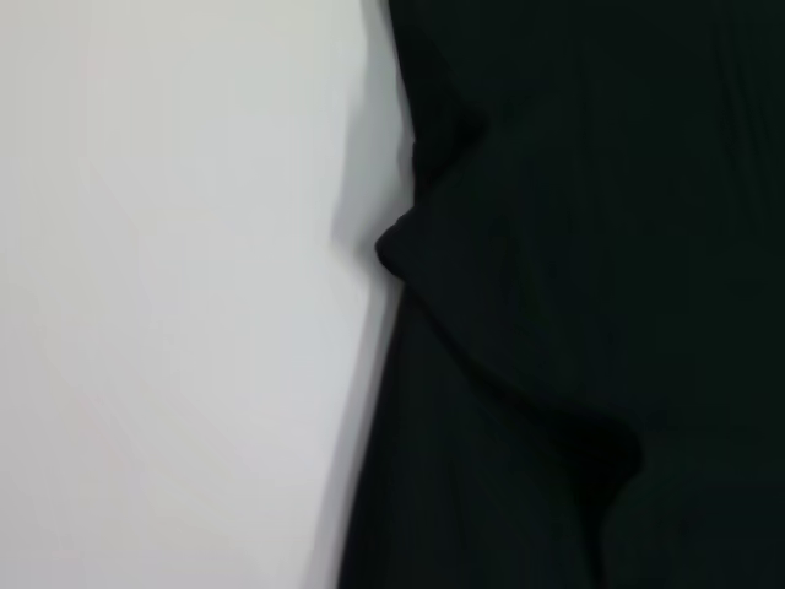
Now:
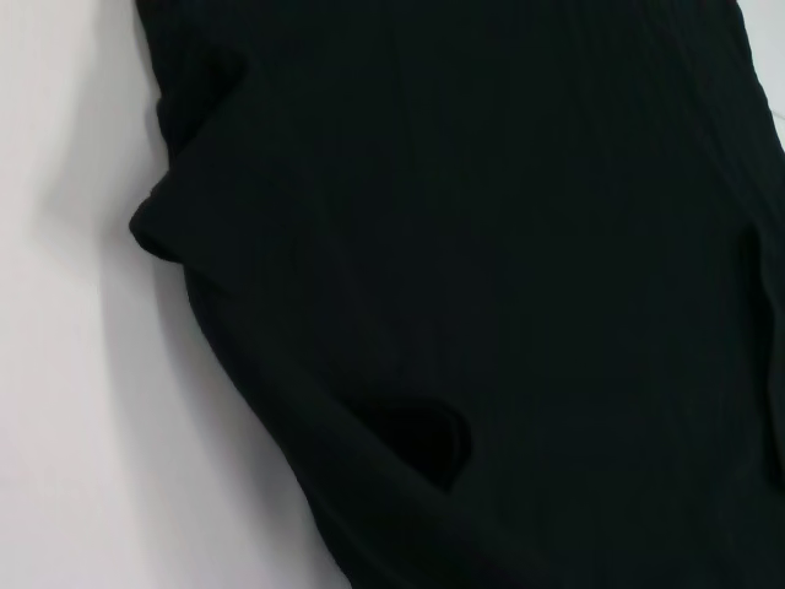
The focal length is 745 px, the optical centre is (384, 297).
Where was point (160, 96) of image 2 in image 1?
[414, 140]
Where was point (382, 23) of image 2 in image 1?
[580, 89]
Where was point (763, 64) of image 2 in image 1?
out of view
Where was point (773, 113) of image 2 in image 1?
out of view
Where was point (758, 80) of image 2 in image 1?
out of view
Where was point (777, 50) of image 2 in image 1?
out of view
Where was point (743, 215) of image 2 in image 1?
out of view
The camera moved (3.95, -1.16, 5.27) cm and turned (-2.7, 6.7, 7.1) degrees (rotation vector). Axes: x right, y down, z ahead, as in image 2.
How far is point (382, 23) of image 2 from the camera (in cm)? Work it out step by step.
Match in image 1: (580, 89)
Lens distortion: small
With the camera's turn undone = (580, 89) rotated by (2.7, -6.7, -7.1) degrees = (463, 38)
Shift in x = 463 − 382 = 81 px
Pixels from centre = 463 − 384 = 79 px
Depth = (focal length × move right − pixels from centre × move ahead) / shift = (745 × 3.95 − 79 × 5.27) / 81 = (2942.75 − 416.33) / 81 = 2526.42 / 81 = 31.2 cm
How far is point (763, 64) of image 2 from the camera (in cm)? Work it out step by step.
Match in image 1: out of view, so can't triangulate
Depth by eye ≈ 60.5 cm
